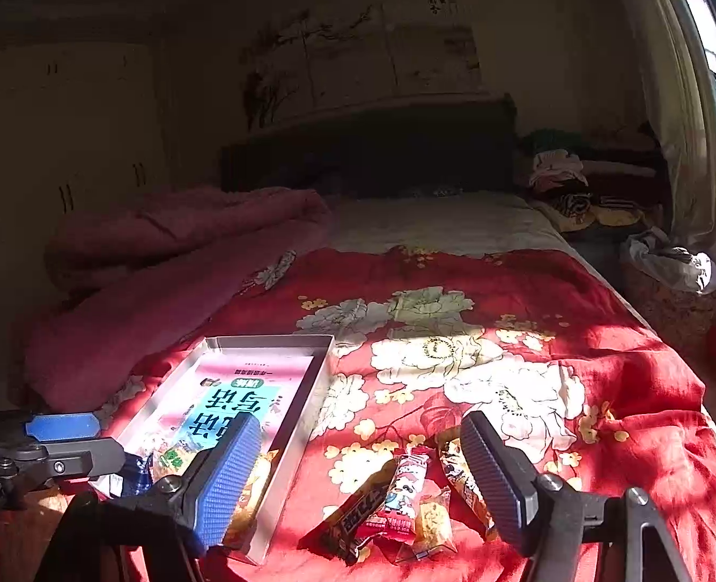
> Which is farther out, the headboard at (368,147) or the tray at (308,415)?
headboard
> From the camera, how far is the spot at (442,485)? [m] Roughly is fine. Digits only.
0.23
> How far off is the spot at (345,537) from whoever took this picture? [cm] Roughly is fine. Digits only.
20
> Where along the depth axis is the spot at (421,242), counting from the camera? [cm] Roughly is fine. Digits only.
93
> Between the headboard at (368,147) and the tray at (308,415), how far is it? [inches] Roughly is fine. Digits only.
83
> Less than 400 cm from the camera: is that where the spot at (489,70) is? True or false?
True.
